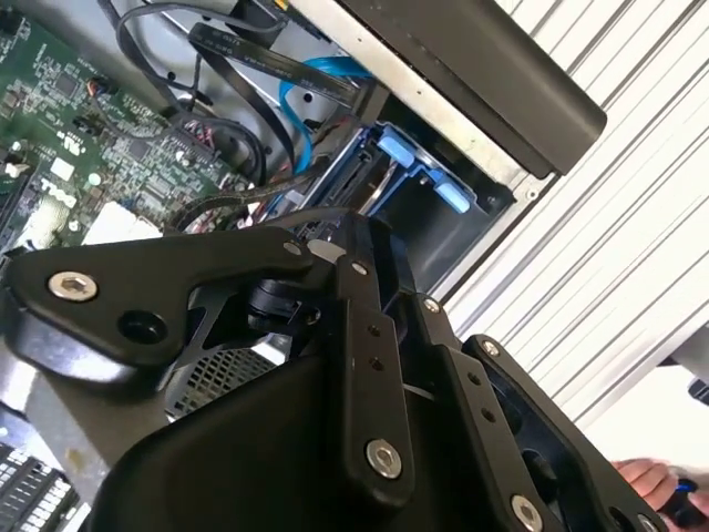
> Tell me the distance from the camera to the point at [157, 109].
30.6 cm
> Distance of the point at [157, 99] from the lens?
30.5 cm
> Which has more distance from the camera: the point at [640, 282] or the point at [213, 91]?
the point at [640, 282]
